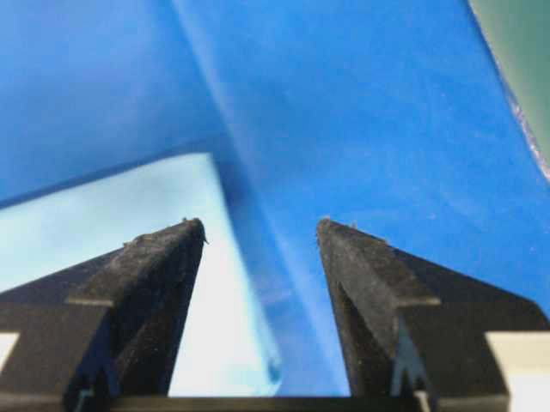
I'd like the distance from the camera to the spot at pixel <363, 55>. Measure in mm. Use a full sentence. The spot at pixel <363, 55> has a depth from the camera of 326 mm.
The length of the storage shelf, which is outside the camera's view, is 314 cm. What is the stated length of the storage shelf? The stated length of the storage shelf is 314 cm.
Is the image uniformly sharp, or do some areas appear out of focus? The image is not uniformly sharp, as several areas appear soft and out of focus.
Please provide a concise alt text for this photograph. Two dark gripper fingers extend over a blue surface with a white, cloth-like item on the left.
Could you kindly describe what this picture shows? The picture shows a pair of dark gripper fingers above a blue surface, with a white, flat item at the left and a green area in the upper right corner.
What's the depth of the towel located at <130, 215> in this frame? Measure in mm. Use a full sentence. The towel located at <130, 215> lies at roughly 287 mm from the camera.
Looking at this photo, what's the depth of the spot at pixel <148, 72>? Measure in mm. Use a full sentence. From the viewpoint of this photo, the spot at pixel <148, 72> is 306 mm away.
